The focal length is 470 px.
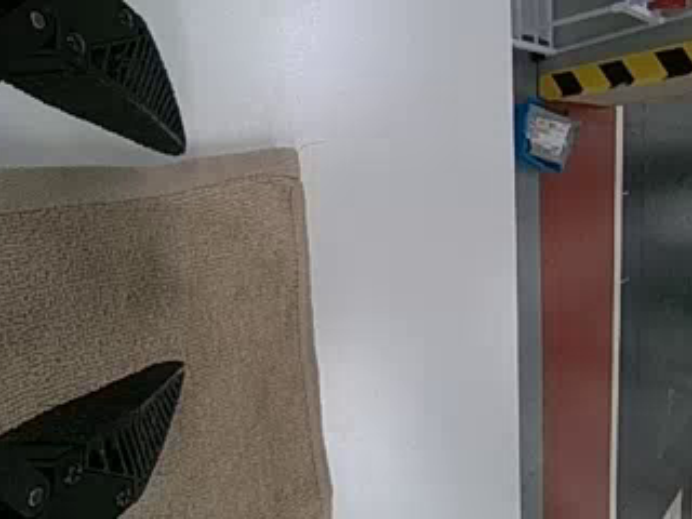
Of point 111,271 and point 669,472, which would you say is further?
point 669,472

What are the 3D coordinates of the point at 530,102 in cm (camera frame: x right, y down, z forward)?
(72.4, -61.4, 179.6)

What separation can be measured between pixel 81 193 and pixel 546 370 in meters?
2.354

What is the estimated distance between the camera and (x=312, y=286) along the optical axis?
0.291 meters

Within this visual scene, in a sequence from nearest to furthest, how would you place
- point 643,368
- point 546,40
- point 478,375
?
1. point 478,375
2. point 546,40
3. point 643,368

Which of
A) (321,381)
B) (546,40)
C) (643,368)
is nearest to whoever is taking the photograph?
(321,381)

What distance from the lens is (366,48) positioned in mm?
298

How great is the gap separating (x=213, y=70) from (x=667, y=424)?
4.410 m

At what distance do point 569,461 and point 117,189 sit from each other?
2.841 m

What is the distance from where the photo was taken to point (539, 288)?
83.03 inches

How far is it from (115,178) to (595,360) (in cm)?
287.7

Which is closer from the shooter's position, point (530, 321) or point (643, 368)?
point (530, 321)

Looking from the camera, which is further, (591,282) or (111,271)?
(591,282)

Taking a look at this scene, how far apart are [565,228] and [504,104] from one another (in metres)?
2.079

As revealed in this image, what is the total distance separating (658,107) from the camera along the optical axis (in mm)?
2950

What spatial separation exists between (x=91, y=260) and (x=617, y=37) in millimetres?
1975

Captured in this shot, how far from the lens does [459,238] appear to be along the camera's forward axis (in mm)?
364

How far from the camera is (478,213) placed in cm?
37.3

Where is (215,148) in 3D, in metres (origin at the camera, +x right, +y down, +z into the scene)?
(-0.069, -0.059, 0.249)

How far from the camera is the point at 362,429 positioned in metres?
0.326

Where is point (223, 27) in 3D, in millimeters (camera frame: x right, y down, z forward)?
(-63, -121, 244)

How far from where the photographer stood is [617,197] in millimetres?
2614

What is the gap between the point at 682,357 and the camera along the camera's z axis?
12.155 ft
